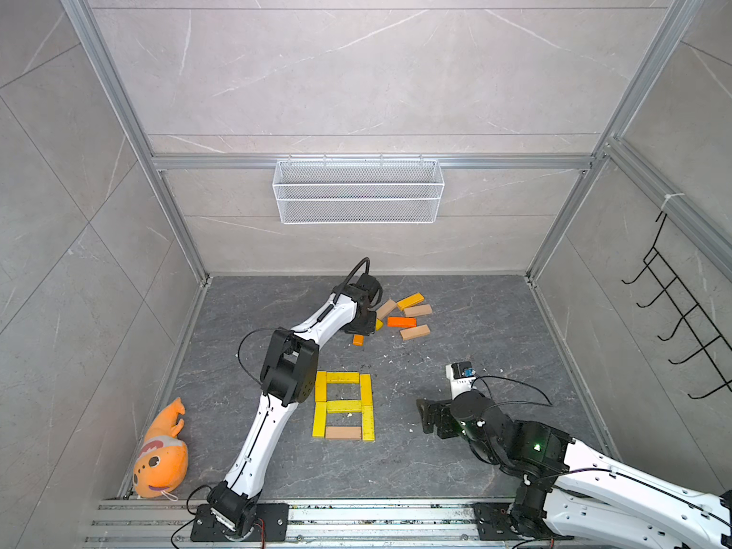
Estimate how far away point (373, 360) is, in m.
1.010
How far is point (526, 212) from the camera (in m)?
1.081
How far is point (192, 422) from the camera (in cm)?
89.8
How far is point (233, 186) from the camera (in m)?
1.012
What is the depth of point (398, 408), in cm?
91.9
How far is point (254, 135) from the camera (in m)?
0.893
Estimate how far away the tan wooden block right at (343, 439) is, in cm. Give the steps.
Real span ≈ 8.7 cm
Endpoints: (326, 439), (360, 439)
Span in the image = 360 − 326 = 34 px
Focal length ≈ 350 px
Depth = focal length × real span / span in the image = 350 × 8.7 / 34 = 89.6 cm
